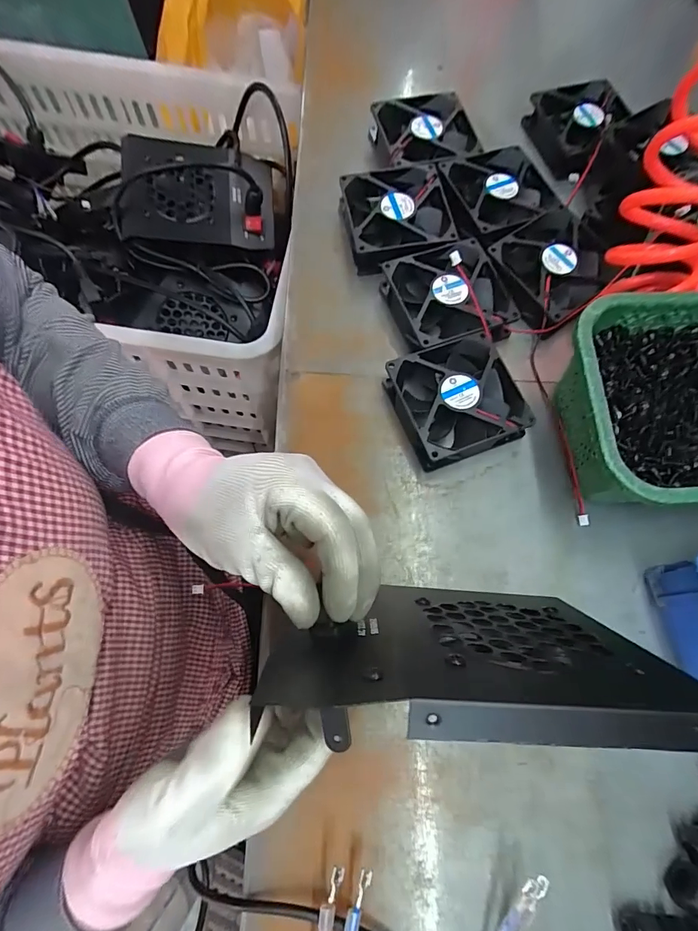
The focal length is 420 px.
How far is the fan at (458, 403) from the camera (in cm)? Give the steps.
Opposite edges: (398, 421), (512, 378)
True span: about 10.0 cm
Span in pixels = sqrt((512 - 398)^2 + (421 - 378)^2) = 122 px
Distance from the camera = focal length * true span / span in pixels = 420 * 10.0 / 122 = 34.4 cm
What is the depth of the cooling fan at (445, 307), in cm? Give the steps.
Opposite edges: (391, 315), (502, 283)
True span: about 10.2 cm
Span in pixels = sqrt((502 - 391)^2 + (315 - 283)^2) = 116 px
Distance from the camera = focal length * true span / span in pixels = 420 * 10.2 / 116 = 36.9 cm
